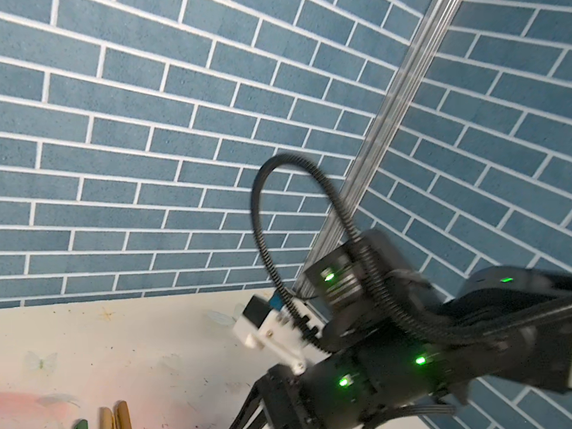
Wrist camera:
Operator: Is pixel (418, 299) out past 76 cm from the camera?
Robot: no
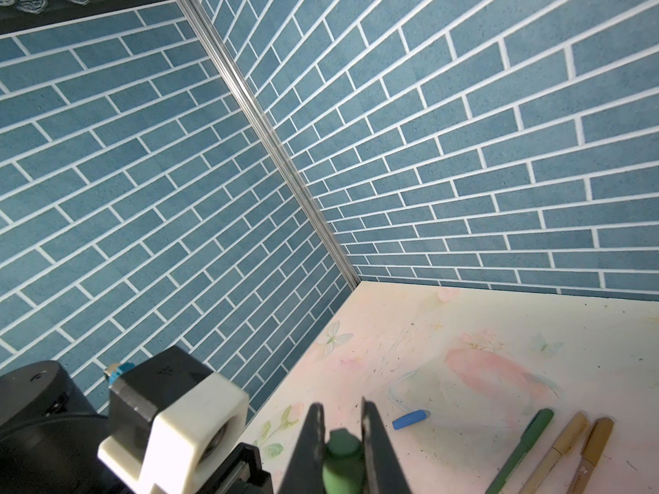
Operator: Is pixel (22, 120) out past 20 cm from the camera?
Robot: yes
